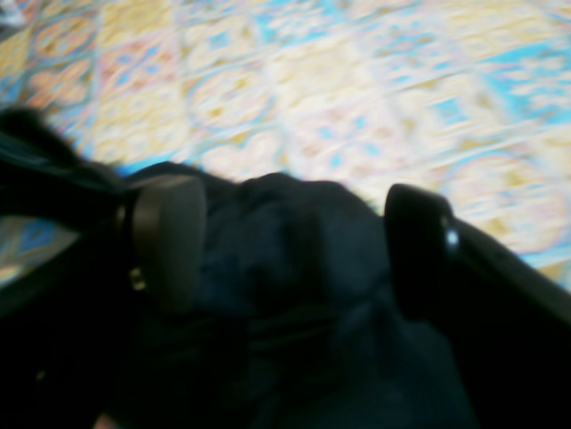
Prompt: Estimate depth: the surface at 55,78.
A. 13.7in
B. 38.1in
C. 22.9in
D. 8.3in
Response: A. 13.7in

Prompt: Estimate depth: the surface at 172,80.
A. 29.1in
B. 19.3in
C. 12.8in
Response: C. 12.8in

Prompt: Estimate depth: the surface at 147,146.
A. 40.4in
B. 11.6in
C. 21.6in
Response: B. 11.6in

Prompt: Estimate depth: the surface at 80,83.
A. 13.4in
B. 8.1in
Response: A. 13.4in

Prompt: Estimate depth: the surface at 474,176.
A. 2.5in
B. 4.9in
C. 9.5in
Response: C. 9.5in

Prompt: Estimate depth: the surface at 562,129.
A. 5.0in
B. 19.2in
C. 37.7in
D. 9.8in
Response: D. 9.8in

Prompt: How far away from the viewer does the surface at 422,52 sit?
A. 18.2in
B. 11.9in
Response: B. 11.9in

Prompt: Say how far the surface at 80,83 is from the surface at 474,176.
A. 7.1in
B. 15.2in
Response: B. 15.2in

